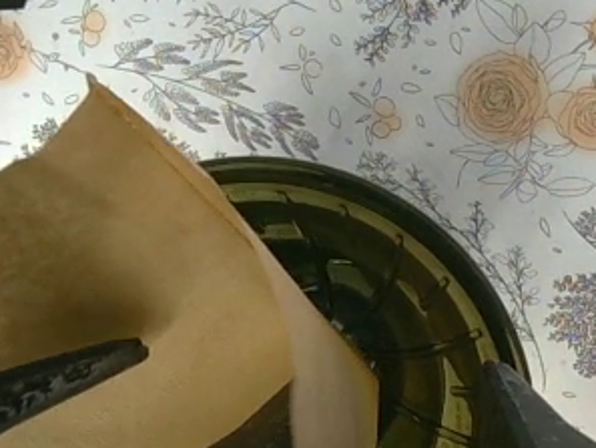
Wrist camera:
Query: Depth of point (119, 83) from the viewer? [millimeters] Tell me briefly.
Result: Roughly 386 millimeters from the viewpoint.
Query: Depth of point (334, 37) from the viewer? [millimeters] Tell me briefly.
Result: Roughly 358 millimeters from the viewpoint.
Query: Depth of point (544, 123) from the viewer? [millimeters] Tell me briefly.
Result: Roughly 335 millimeters from the viewpoint.
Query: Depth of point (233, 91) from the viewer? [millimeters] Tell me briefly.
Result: Roughly 372 millimeters from the viewpoint.
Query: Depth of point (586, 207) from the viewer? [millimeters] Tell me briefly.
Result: Roughly 330 millimeters from the viewpoint.
